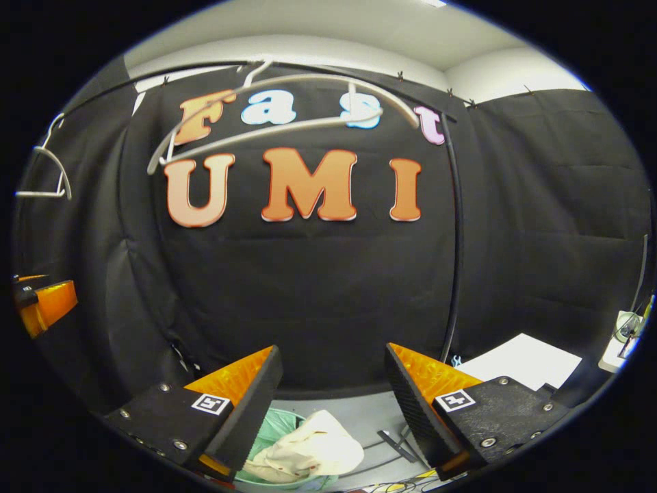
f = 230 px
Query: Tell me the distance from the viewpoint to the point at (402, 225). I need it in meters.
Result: 0.880
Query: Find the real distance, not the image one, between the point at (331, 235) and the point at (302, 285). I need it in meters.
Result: 0.251
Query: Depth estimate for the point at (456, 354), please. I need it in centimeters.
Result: 102.5
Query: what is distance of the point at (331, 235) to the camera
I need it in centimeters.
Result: 82.9
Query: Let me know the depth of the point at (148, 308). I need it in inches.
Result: 26.4
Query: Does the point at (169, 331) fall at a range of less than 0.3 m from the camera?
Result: No.
